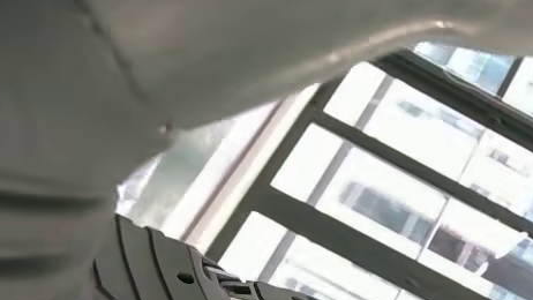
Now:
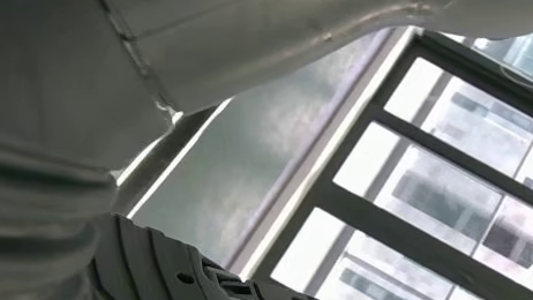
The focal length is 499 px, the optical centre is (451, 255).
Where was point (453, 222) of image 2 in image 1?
[399, 226]
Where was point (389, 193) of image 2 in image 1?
[331, 197]
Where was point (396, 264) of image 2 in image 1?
[340, 270]
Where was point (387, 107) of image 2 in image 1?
[326, 110]
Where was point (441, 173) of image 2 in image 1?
[385, 177]
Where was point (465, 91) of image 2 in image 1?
[408, 95]
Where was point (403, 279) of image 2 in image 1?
[347, 285]
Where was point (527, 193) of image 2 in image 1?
[473, 196]
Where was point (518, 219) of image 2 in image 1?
[463, 223]
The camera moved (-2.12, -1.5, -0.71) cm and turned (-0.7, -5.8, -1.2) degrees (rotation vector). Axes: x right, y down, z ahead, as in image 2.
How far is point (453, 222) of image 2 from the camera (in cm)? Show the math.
Match in image 1: (399, 226)
Lens distortion: small
Without the rotation = (399, 226) rotated by (0.7, 5.8, 1.2) degrees = (450, 219)
Shift in x = 450 - 453 = -3 px, too small to triangulate
Depth ≈ 267.6 cm
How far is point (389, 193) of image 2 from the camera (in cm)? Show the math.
Match in image 1: (331, 197)
Lens distortion: small
Without the rotation = (331, 197) rotated by (0.7, 5.8, 1.2) degrees = (384, 190)
Shift in x = 384 - 389 = -5 px, too small to triangulate
Depth ≈ 270.7 cm
